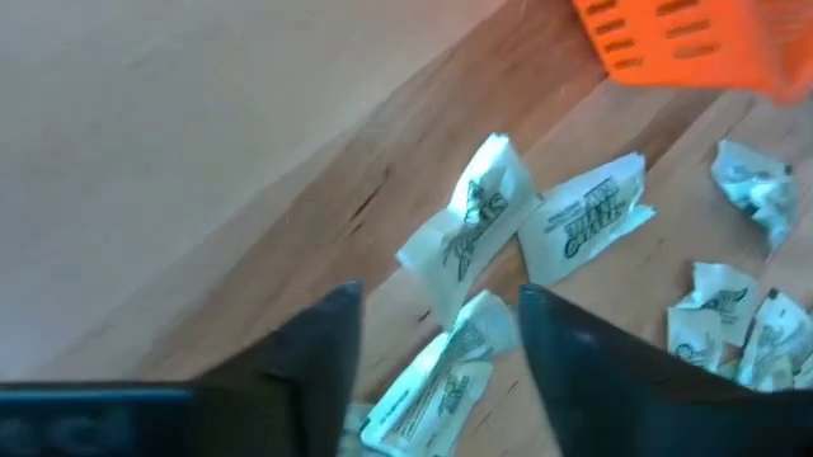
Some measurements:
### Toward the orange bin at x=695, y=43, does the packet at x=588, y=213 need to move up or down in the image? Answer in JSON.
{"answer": "up"}

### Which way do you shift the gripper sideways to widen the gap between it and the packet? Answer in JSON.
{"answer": "left"}

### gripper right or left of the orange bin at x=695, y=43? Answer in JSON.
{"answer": "left"}

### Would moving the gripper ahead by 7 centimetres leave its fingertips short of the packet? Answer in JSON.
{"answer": false}

